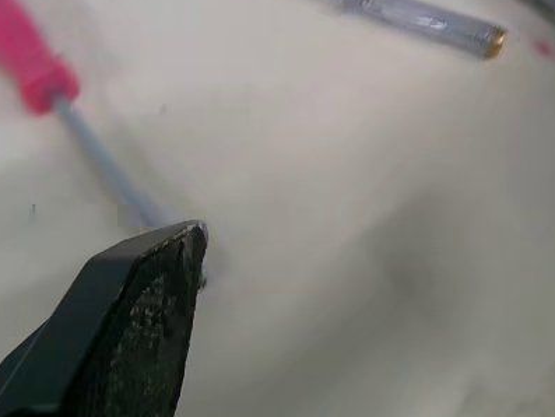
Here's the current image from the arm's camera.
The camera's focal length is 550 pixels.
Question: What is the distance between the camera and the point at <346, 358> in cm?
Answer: 14.3

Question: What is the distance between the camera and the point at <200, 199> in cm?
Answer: 16.8

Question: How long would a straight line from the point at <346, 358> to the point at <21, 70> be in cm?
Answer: 13.2

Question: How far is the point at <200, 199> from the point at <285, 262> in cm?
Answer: 3.3

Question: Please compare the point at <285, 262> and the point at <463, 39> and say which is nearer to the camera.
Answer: point at <285, 262>

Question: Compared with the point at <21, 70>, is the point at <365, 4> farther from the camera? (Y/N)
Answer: Y.

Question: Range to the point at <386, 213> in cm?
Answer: 16.6

